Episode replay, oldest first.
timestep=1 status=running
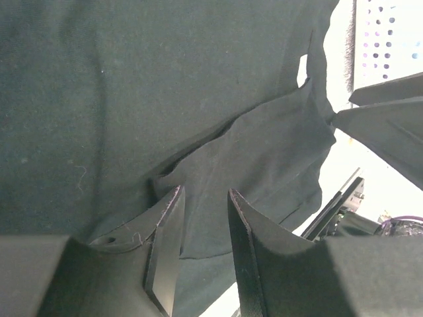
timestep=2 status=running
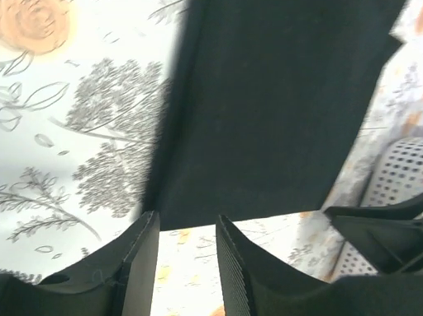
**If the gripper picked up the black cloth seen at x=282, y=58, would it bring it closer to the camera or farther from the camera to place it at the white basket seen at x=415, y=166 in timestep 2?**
farther

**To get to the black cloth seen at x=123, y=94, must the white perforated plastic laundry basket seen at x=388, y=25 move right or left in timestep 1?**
left

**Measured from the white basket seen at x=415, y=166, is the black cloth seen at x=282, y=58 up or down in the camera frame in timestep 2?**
up

